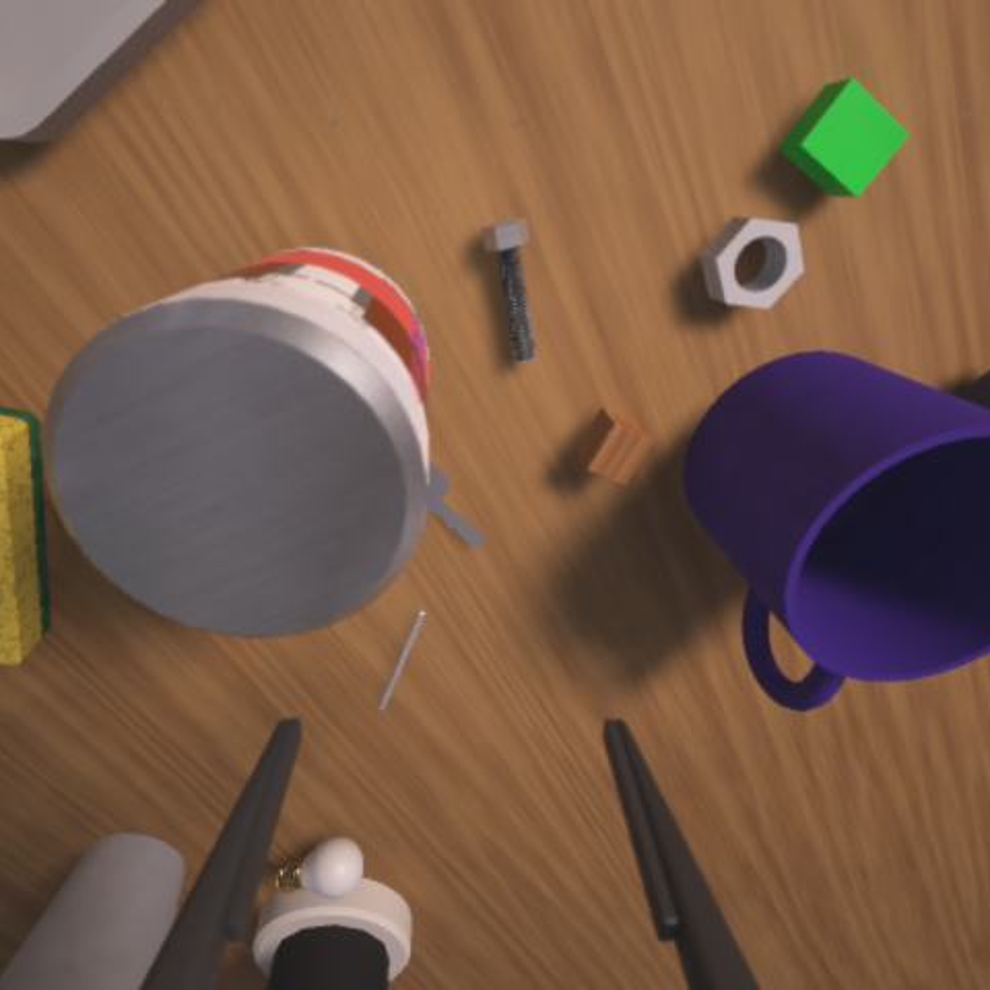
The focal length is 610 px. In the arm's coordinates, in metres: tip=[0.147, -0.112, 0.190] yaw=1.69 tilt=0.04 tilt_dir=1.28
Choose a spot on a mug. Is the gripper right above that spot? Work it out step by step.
Mug: at (898, 539)
Going straight down, the gripper lands at: (442, 487)
Gap right in the image ≈ 0.171 m
Gap up in the image ≈ -0.012 m
Image right, in the arm's axes = (cos(yaw), sin(yaw)) = (cos(1.69), sin(1.69)) = (-0.119, 0.993)
Image up, in the arm's axes = (-sin(yaw), cos(yaw)) = (-0.993, -0.119)
Move = gap right × image right + gap up × image up = 0.171 × (-0.119, 0.993) + (-0.012) × (-0.993, -0.119) = (-0.008, 0.171) m
Goal = tip + move = (0.147, -0.112) + (-0.008, 0.171) = (0.139, 0.059) m
Distance to move = √((-0.008)² + 0.171²) = 0.171 m
Lined up (within 0.02 m)? 0.171 ≥ 0.02, so no
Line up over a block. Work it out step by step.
Block: at (613, 446)
Going straight down, the gripper lands at: (442, 487)
Gap right in the image ≈ 0.060 m
Gap up in the image ≈ 0.023 m
Image right, in the arm's axes = (cos(yaw), sin(yaw)) = (cos(1.69), sin(1.69)) = (-0.119, 0.993)
Image up, in the arm's axes = (-sin(yaw), cos(yaw)) = (-0.993, -0.119)
Move = gap right × image right + gap up × image up = 0.060 × (-0.119, 0.993) + 0.023 × (-0.993, -0.119) = (-0.030, 0.057) m
Goal = tip + move = (0.147, -0.112) + (-0.030, 0.057) = (0.117, -0.055) m
Distance to move = √((-0.030)² + 0.057²) = 0.064 m
Lined up to begin with (within 0.02 m)? 0.064 ≥ 0.02, so no
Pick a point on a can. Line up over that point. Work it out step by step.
Can: at (250, 446)
Going straight down, the gripper lands at: (442, 487)
Gap right in the image ≈ -0.037 m
Gap up in the image ≈ 0.061 m
Image right, in the arm's axes = (cos(yaw), sin(yaw)) = (cos(1.69), sin(1.69)) = (-0.119, 0.993)
Image up, in the arm's axes = (-sin(yaw), cos(yaw)) = (-0.993, -0.119)
Move = gap right × image right + gap up × image up = -0.037 × (-0.119, 0.993) + 0.061 × (-0.993, -0.119) = (-0.056, -0.044) m
Goal = tip + move = (0.147, -0.112) + (-0.056, -0.044) = (0.091, -0.156) m
Distance to move = √((-0.056)² + (-0.044)²) = 0.071 m
Lined up to begin with (within 0.02 m)? 0.071 ≥ 0.02, so no
